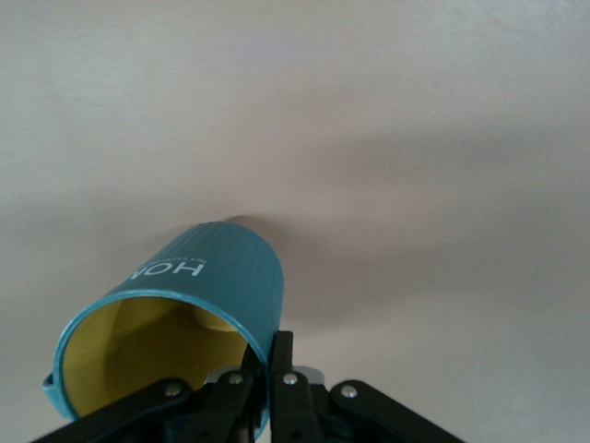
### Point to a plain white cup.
not visible

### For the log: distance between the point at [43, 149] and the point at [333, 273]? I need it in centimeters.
20.0 cm

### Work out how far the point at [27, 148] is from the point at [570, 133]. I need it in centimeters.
33.5 cm

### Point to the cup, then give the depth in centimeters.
[176, 319], 21.6 cm

